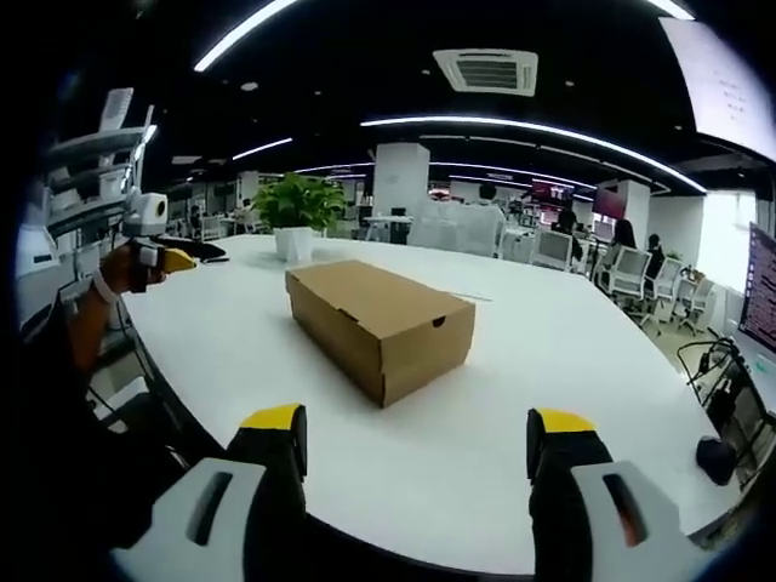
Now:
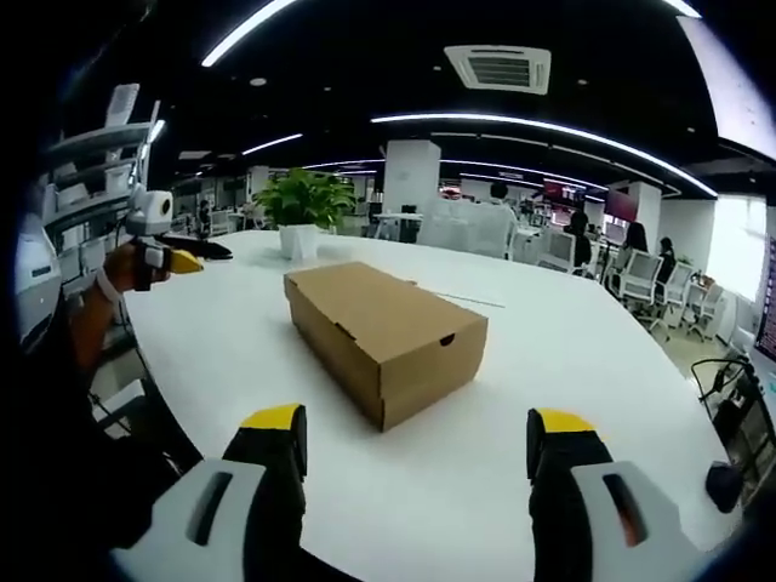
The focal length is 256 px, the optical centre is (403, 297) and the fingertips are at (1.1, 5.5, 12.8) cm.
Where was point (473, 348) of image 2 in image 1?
[462, 333]
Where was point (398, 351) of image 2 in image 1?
[396, 329]
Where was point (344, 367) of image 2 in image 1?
[345, 350]
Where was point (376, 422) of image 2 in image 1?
[376, 399]
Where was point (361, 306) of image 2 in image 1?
[361, 294]
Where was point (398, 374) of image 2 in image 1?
[396, 350]
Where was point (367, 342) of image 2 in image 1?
[368, 323]
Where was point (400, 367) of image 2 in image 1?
[398, 345]
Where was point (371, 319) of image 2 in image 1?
[371, 304]
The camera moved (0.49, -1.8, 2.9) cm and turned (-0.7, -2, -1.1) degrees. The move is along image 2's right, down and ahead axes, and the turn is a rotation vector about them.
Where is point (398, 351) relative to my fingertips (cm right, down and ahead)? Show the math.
Match in image 1: (396, 329)
Lens distortion: small
Without the rotation = (396, 329) rotated by (0.7, 2, 1.1) degrees = (404, 326)
Disparity in y = 326 - 351 = -25 px
Pixels from centre = 326 - 297 = 29 px
Depth = (focal length × move down - pixels from centre × move ahead) / disparity = (256 × (-1.8) - 29 × 2.9) / (-25) = (-460.8 - 84.1) / (-25) = -544.9 / (-25) = 21.8 cm
Right of the camera = (x - centre x) × depth / focal length = (398 - 403) × 21.8 / 256 = -0.4 cm
Down from the camera = (y - centre y) × depth / focal length = (351 - 297) × 21.8 / 256 = 4.6 cm
From the fingertips = (right, down, depth) - fingertips = (-0.4, 4.6, 21.8) - (1.1, 5.5, 12.8) = (-1.5, -0.9, 9.0) cm
Would the fingertips close on that exact spot? no
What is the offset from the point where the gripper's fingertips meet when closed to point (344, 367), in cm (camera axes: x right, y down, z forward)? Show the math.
Match in image 1: (345, 350)
Lens distortion: too large to triangulate
Depth by eye ≈ 26.2 cm
Right of the camera ≈ -6.3 cm
Down from the camera ≈ 7.6 cm
From the fingertips = (right, down, depth) - fingertips = (-6.3, 7.6, 26.2) - (1.1, 5.5, 12.8) = (-7.4, 2.1, 13.4) cm
Would the fingertips close on that exact spot? no
